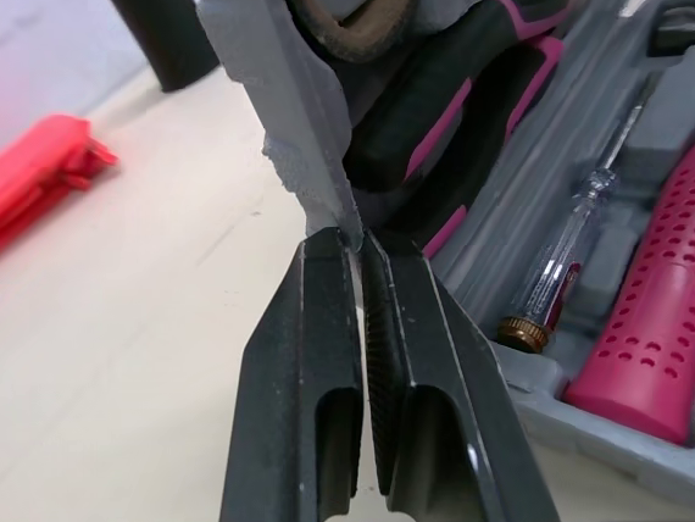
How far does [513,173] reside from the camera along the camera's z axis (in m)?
0.158

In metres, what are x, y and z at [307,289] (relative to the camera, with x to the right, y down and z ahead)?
(-0.006, 0.004, 0.071)

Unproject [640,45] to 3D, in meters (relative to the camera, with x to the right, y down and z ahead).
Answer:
(0.111, -0.081, 0.181)

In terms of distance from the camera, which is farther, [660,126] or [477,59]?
[660,126]

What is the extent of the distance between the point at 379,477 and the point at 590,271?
99mm

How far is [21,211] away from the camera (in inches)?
14.29

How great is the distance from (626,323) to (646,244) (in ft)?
0.099

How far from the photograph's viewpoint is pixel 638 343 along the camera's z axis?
4.33 inches

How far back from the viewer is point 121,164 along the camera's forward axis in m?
0.444

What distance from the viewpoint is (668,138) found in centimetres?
15.0

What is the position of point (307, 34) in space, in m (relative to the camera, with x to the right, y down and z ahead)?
(-0.006, -0.035, 0.075)

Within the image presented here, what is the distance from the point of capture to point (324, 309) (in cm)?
6.6

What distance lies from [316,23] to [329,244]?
0.122 feet

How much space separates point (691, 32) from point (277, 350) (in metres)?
0.204

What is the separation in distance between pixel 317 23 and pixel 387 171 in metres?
0.027

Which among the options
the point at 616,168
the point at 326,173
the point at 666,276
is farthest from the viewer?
the point at 616,168

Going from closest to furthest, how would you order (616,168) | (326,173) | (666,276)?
1. (326,173)
2. (666,276)
3. (616,168)

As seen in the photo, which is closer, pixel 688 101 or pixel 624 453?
pixel 624 453

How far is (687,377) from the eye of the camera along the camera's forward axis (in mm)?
103

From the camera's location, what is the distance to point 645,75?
0.575 feet

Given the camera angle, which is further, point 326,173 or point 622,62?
point 622,62

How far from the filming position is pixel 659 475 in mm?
100
